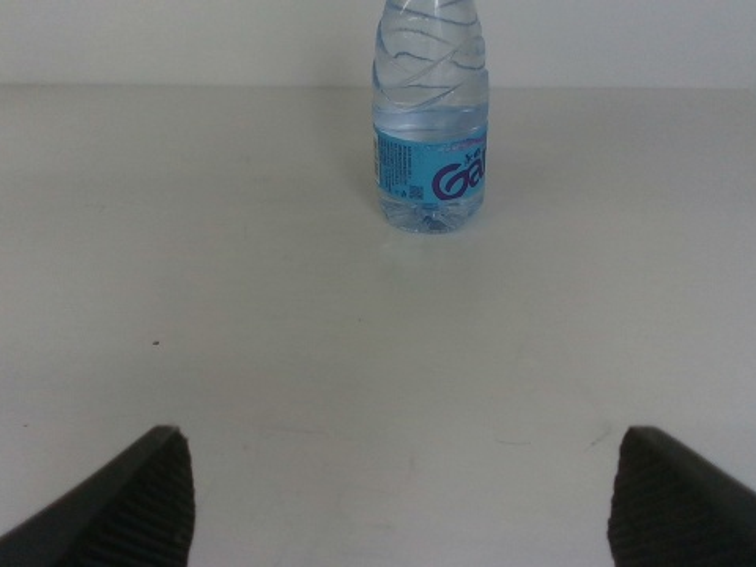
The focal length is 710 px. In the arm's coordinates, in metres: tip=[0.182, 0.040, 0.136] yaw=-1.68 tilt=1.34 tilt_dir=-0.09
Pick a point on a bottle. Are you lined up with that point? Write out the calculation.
Bottle: at (432, 77)
Going straight down, the gripper lands: below the image
Error right in the image: about 0.024 m
Error up in the image: about 0.294 m
Image right, in the arm's axes = (cos(yaw), sin(yaw)) = (cos(-1.68), sin(-1.68)) = (-0.109, -0.994)
Image up, in the arm's axes = (-sin(yaw), cos(yaw)) = (0.994, -0.109)
Move = error right * image right + error up * image up = 0.024 * (-0.109, -0.994) + 0.294 * (0.994, -0.109) = (0.290, -0.056) m
New position = tip + move = (0.182, 0.040) + (0.290, -0.056) = (0.472, -0.016) m
Length of the move = sqrt(0.290^2 + (-0.056)^2) = 0.295 m
Lined up (within 0.02 m)? 0.295 >= 0.02, so no
